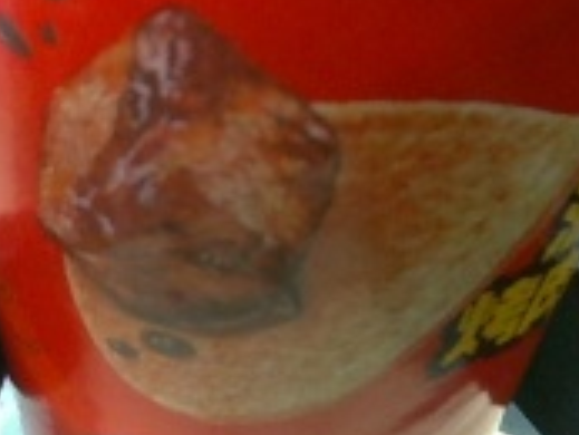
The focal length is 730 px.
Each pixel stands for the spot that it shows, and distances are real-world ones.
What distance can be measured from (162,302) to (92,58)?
20 millimetres

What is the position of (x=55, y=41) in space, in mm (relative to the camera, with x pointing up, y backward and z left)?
(11, -45, 15)

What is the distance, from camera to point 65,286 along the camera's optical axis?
58 mm

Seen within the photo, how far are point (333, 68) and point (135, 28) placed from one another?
0.040 feet

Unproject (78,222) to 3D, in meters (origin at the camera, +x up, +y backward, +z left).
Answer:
(0.000, -0.053, 0.016)

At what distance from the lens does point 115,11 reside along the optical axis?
43mm

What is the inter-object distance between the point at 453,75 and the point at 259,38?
0.013 metres

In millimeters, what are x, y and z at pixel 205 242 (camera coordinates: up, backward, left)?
(-2, -52, 6)

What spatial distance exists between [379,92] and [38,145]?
2.4cm

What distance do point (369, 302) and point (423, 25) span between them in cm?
2.3

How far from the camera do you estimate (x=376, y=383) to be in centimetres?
6.4

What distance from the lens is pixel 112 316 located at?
5.8cm

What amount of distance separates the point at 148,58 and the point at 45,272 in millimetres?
23

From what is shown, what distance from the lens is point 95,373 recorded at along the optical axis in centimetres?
6.3

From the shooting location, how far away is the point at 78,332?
0.200 ft

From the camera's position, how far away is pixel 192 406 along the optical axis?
0.209ft

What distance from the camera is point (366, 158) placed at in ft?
0.163

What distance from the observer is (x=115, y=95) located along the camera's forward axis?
4.6 cm
